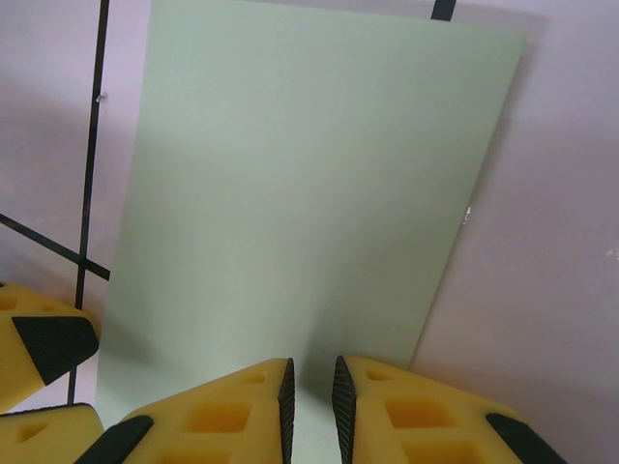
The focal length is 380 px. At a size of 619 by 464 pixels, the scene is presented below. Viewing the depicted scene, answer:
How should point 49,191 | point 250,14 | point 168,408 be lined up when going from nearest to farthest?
point 168,408, point 250,14, point 49,191

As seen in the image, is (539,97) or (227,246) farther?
(227,246)

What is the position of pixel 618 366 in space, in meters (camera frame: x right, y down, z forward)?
(0.056, 0.024, 0.068)

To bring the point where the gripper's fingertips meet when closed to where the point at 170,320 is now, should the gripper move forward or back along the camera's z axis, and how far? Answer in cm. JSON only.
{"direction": "forward", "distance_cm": 2.5}

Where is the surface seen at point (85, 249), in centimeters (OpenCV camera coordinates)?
(-7.8, 0.5, 13.2)

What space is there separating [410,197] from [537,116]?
27mm

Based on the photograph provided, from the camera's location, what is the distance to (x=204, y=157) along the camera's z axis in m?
0.104

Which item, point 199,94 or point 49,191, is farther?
point 49,191

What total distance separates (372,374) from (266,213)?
0.046m

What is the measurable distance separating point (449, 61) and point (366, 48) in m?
0.018

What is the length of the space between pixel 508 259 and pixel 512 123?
2.6 centimetres

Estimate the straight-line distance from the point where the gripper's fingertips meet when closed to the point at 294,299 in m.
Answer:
0.020

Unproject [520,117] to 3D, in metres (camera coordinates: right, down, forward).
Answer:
(0.039, -0.022, 0.070)

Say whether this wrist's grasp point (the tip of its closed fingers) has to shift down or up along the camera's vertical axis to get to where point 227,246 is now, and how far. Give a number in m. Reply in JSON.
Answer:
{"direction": "up", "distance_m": 0.031}

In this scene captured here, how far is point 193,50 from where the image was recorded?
0.101 meters

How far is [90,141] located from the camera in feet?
0.408

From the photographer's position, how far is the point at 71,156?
5.11 inches

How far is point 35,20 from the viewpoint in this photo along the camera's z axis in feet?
0.424

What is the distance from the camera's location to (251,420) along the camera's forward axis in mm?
63

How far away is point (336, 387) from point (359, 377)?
0.017m

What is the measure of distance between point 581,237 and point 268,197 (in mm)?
66

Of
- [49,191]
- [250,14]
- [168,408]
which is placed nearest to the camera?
[168,408]

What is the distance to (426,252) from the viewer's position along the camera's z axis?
0.081 m

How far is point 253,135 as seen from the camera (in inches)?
3.77

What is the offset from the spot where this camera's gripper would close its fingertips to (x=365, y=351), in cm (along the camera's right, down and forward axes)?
(1.1, -0.7, -0.3)

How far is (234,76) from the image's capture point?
3.78 inches

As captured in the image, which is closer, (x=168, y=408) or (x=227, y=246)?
(x=168, y=408)
